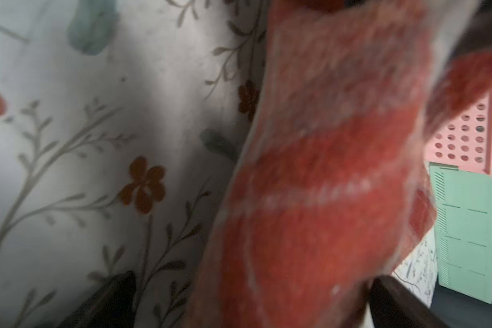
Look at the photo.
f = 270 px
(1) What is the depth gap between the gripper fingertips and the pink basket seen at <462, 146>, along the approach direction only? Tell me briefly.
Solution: 27.9 centimetres.
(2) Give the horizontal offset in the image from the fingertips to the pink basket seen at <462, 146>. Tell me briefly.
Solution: Looks like 29.2 centimetres right.
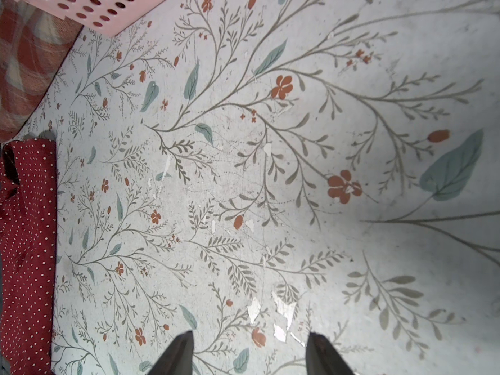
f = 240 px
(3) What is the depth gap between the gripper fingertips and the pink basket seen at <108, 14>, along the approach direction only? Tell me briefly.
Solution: 24.1 centimetres.
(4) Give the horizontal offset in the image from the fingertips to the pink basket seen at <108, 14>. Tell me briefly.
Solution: Looks like 15.2 centimetres left.
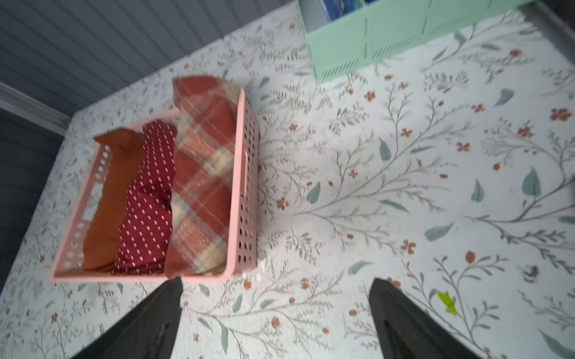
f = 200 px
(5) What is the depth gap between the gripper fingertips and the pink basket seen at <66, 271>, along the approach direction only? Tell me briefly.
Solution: 17.2 centimetres.
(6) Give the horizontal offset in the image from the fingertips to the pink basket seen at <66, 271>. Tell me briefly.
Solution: Looks like 36.2 centimetres left.
